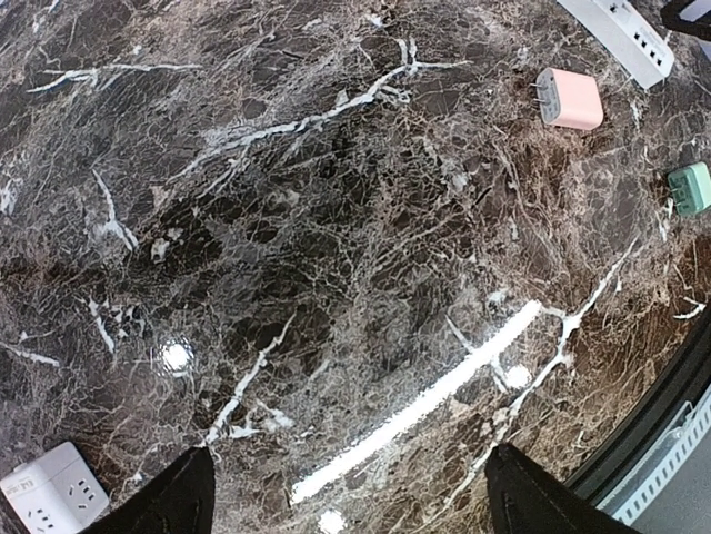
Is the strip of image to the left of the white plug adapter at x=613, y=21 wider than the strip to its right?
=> yes
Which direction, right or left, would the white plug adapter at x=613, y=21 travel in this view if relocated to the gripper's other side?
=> left
